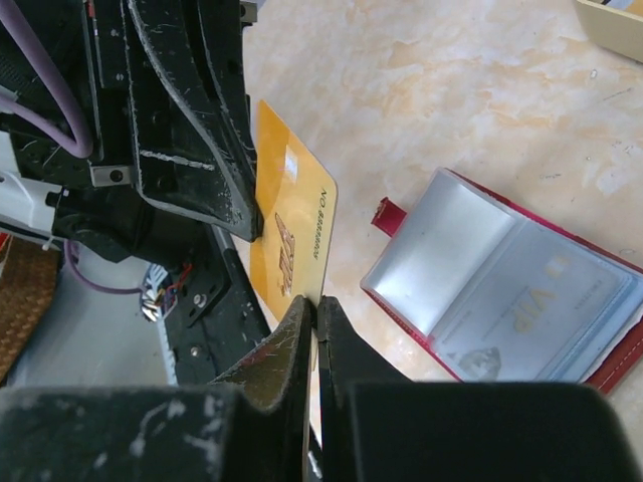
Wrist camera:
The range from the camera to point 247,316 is 39.8 cm.
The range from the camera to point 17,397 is 3.4 cm.
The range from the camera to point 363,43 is 42.5 cm.
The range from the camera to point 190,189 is 20.2 cm.
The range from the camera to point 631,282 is 20.1 cm.
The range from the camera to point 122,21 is 18.5 cm.
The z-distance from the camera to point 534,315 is 22.3 cm.
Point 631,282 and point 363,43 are 32.7 cm apart.
